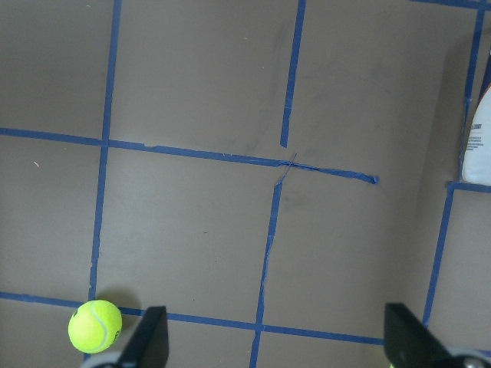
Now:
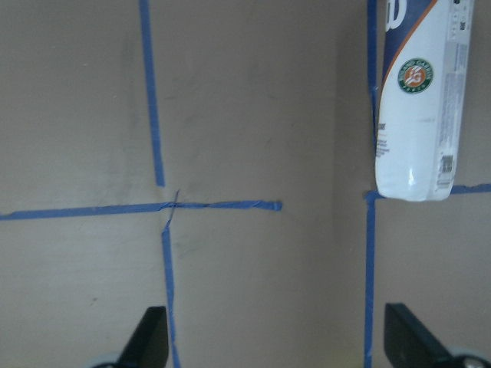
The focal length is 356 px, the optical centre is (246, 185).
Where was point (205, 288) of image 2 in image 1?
[300, 240]
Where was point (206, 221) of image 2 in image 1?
[313, 182]
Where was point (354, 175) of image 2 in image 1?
[440, 166]
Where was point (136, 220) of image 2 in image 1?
[257, 171]
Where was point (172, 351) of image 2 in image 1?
[260, 290]
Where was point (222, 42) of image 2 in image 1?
[358, 42]
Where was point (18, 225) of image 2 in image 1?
[158, 157]
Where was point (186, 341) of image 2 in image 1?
[273, 284]
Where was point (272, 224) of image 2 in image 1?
[367, 194]
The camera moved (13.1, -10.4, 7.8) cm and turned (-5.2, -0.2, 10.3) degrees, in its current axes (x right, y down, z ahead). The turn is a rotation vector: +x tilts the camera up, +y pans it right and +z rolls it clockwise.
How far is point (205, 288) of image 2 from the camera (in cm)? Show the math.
In image 1: (300, 240)
Lens distortion: small
Without the rotation = (300, 240) rotated by (5.2, 0.2, -10.3) degrees = (307, 197)
Shift in x = 307 - 205 = 102 px
Pixels from centre = 307 - 246 = 61 px
Depth = (focal length * move right - pixels from centre * move ahead) / shift = (356 * 13.1 - 61 * 7.8) / 102 = (4663.6 - 475.8) / 102 = 4187.8 / 102 = 41.1 cm
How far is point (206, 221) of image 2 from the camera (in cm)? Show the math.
In image 1: (313, 182)
Lens distortion: small
Without the rotation = (313, 182) rotated by (5.2, 0.2, -10.3) degrees = (310, 138)
Shift in x = 310 - 206 = 104 px
Pixels from centre = 310 - 246 = 64 px
Depth = (focal length * move right - pixels from centre * move ahead) / shift = (356 * 13.1 - 64 * 7.8) / 104 = (4663.6 - 499.2) / 104 = 4164.4 / 104 = 40.0 cm
